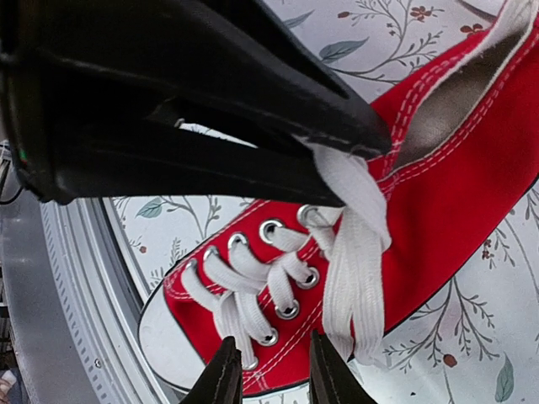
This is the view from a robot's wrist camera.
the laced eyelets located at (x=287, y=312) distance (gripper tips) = 2.0 centimetres
